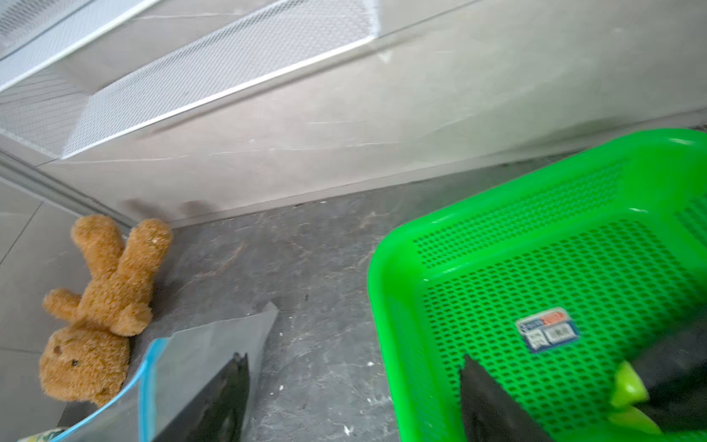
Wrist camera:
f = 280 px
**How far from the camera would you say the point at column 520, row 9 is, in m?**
The camera is 0.290m from the point at column 520, row 9.

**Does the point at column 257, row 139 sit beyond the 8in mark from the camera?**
Yes.

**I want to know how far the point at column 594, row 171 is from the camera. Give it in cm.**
Maybe 30.3cm.

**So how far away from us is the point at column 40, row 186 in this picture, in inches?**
Its depth is about 23.6in.

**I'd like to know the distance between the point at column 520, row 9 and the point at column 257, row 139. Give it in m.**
Estimated: 0.392m.

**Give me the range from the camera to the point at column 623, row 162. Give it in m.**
I'd say 0.301m.

